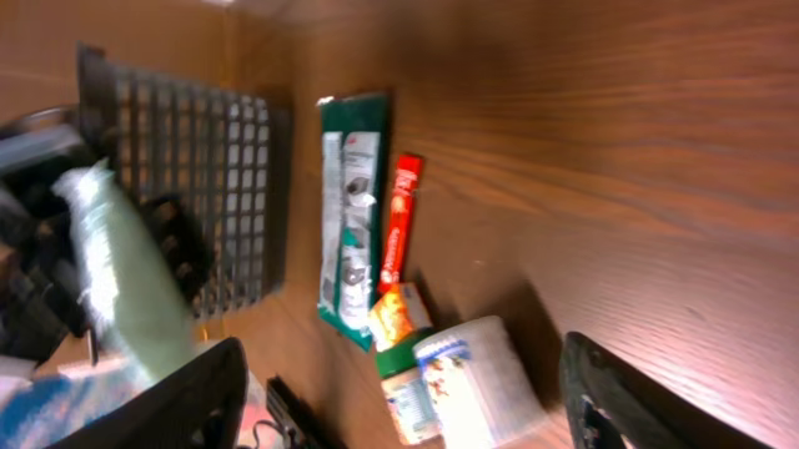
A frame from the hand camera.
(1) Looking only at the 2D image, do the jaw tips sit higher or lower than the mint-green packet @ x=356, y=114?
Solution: Lower
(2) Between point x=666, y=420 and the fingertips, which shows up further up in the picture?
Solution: The fingertips
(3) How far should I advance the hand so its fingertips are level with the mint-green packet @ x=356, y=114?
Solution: 409 mm
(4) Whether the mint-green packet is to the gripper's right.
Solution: No
